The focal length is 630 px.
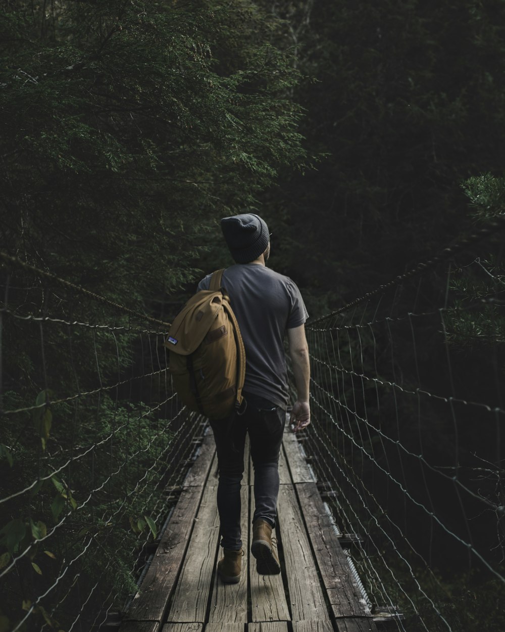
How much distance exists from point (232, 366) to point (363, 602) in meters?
0.90

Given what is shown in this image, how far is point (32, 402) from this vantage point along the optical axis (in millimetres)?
4359

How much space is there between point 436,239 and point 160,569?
8.75 meters

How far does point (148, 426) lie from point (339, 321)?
5.56 metres

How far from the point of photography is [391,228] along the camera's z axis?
35.7 ft

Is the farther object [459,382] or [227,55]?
[459,382]

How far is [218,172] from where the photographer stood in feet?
20.0

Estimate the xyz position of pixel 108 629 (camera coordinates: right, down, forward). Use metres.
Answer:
(-0.45, 0.98, 1.99)

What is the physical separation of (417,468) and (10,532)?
1074 centimetres

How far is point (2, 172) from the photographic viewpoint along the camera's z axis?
4.64 metres

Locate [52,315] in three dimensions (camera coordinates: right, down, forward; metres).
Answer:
(-1.67, -0.01, 5.28)

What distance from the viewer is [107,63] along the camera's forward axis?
4.39 meters

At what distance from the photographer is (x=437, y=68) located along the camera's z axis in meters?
10.9

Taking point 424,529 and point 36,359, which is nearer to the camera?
point 36,359

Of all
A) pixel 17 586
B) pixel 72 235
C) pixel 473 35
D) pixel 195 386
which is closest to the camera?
pixel 195 386

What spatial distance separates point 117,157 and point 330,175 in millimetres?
6926

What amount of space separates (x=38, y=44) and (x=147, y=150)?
1050 mm

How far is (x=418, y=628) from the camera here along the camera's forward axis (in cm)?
895

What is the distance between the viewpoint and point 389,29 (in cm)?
1085

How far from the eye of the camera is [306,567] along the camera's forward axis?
2410mm

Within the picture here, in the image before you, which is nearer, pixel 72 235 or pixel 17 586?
pixel 17 586

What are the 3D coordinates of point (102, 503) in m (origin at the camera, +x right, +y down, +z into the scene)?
(-1.16, 1.45, 4.91)

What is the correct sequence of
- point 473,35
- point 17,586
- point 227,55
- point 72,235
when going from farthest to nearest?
point 473,35
point 227,55
point 72,235
point 17,586
